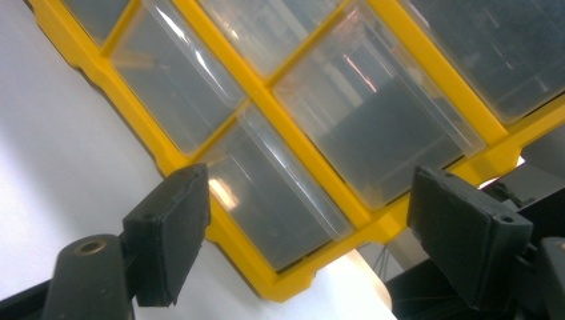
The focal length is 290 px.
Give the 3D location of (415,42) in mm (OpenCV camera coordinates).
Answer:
(77, -68, 167)

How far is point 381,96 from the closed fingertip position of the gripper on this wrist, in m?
0.103

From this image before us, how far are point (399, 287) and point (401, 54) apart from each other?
1185mm

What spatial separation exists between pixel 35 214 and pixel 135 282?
5.61 inches

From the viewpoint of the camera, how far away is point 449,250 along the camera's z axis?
2.92 inches

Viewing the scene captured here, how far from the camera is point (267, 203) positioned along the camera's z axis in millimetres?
230

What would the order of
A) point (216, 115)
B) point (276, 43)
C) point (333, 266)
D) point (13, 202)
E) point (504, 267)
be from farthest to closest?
point (333, 266)
point (216, 115)
point (276, 43)
point (13, 202)
point (504, 267)

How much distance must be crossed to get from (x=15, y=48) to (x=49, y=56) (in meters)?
0.022

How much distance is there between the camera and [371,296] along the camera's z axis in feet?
1.316

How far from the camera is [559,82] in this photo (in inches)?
6.07

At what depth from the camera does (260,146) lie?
0.670ft

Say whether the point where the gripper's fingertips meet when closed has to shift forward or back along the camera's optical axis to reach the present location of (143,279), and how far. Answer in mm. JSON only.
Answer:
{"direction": "back", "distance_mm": 47}

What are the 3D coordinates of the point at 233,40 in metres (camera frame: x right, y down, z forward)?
(-0.035, -0.087, 0.211)

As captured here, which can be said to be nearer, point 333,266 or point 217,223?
point 217,223

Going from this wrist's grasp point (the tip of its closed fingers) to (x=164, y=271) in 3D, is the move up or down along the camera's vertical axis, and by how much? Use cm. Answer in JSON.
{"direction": "down", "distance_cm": 1.9}

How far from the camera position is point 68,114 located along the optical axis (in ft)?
0.712

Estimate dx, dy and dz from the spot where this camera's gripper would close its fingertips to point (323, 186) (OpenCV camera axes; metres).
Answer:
(0.020, 0.012, 0.091)

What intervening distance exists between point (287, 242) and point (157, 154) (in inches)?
5.06

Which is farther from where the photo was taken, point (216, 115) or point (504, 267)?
point (216, 115)

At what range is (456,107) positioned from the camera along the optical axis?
0.167 metres

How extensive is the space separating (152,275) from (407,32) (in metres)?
0.176

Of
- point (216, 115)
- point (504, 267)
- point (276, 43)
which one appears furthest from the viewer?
point (216, 115)

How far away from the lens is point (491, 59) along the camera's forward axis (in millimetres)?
162

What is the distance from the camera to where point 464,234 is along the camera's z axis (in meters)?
0.069

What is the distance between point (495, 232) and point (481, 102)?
133mm

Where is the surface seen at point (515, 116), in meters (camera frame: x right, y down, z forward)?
(0.133, -0.025, 0.164)

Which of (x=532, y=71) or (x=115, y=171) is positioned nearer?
(x=532, y=71)
